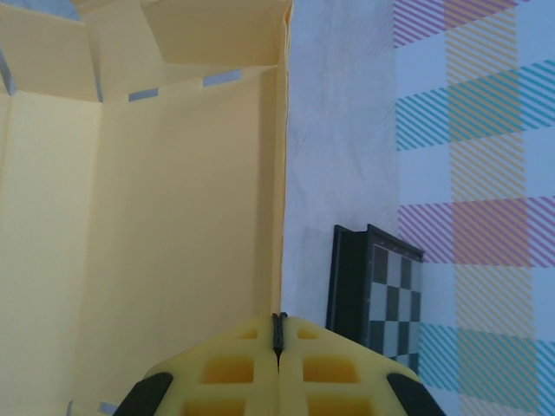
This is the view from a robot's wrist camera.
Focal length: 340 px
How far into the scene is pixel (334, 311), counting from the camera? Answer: 0.36 m
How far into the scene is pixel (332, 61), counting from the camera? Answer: 0.40 m
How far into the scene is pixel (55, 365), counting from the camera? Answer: 0.17 m
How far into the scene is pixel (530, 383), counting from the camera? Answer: 0.41 m
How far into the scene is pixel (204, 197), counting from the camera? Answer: 0.17 m
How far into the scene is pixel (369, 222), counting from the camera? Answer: 0.46 m
